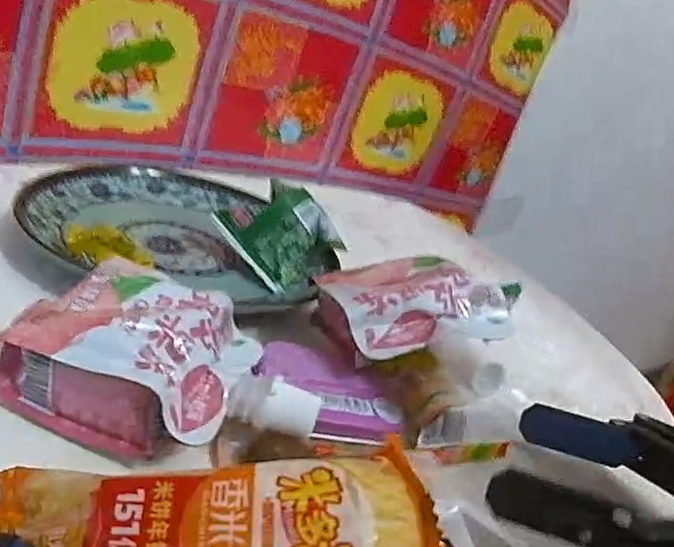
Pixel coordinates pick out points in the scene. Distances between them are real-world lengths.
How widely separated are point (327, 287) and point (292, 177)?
0.323m

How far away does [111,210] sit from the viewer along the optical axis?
30.8 centimetres

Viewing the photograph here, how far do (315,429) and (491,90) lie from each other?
1.849 feet

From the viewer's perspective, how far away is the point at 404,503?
0.334ft

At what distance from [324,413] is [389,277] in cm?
7.1

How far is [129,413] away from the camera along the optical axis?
146 millimetres

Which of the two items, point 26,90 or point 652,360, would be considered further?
point 652,360

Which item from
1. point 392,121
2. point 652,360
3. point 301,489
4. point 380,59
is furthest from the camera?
point 652,360

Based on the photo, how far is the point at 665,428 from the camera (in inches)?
9.45

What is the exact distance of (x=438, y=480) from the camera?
205 mm

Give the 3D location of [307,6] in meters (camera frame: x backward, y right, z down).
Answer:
(-0.447, -0.014, -0.232)

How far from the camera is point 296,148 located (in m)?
0.521

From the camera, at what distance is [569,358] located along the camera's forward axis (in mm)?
374

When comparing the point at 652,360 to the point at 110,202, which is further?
the point at 652,360

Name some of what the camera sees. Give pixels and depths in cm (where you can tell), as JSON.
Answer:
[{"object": "patterned plate", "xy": [51, 216], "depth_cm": 27.0}, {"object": "purple packet", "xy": [325, 394]}, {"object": "yellow snack", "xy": [101, 244]}, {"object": "green packet", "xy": [279, 244], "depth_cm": 28.9}]

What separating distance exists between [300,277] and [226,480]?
194mm

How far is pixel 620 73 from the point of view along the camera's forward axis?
793 millimetres

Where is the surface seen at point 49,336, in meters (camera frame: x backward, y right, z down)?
(-0.146, -0.083, 0.016)
